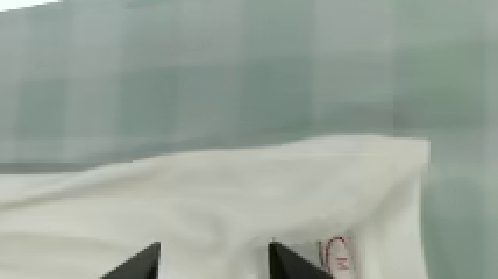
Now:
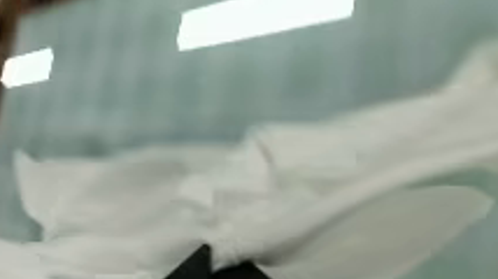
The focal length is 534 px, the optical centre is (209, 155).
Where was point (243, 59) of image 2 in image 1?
out of view
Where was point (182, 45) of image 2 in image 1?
out of view
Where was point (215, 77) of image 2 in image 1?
out of view
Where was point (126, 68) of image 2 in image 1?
out of view
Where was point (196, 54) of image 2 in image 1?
out of view
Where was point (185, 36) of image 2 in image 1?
out of view
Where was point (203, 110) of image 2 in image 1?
out of view
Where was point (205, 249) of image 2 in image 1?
on the gripper
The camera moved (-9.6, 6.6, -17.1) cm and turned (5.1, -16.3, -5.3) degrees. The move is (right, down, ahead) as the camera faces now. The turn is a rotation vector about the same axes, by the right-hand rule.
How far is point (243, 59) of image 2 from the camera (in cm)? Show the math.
Same point in image 1: out of view, so can't triangulate
Depth ≈ 57.1 cm
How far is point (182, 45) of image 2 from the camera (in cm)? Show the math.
Same point in image 1: out of view, so can't triangulate
Depth ≈ 64.4 cm
